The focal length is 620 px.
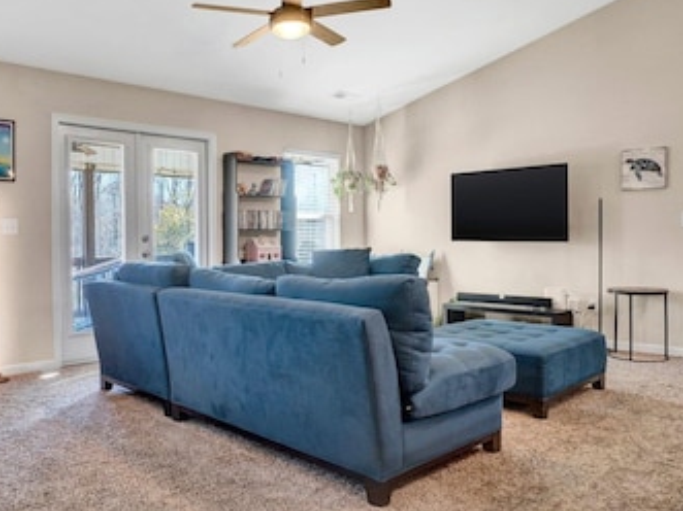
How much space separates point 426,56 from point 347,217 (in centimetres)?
227

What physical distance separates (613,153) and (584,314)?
147 centimetres

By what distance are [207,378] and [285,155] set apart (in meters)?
3.84

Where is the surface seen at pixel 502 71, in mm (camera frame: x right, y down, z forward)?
(1567, -1857, 6325)

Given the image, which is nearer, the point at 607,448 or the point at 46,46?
the point at 607,448

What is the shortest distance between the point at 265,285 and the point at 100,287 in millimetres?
1541

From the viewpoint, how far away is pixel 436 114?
6.85 m

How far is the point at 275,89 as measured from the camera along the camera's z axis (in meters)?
5.92

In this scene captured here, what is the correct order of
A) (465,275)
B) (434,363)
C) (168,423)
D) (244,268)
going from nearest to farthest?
(434,363) < (168,423) < (244,268) < (465,275)

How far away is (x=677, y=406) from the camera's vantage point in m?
4.05

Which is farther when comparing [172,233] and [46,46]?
[172,233]

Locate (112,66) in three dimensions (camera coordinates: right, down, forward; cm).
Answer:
(-189, -155, 480)

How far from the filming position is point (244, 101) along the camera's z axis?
6.09 metres

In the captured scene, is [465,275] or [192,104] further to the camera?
[465,275]

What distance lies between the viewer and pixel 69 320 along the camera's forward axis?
490cm

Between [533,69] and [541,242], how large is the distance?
167 centimetres

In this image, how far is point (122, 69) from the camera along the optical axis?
487cm

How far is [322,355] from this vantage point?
259 cm

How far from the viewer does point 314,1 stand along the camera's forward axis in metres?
4.36

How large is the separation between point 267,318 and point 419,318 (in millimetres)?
687

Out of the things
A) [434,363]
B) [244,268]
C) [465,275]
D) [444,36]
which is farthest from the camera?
[465,275]

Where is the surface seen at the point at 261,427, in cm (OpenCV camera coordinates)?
(-40, 82, 298)

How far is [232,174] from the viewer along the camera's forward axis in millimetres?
5891
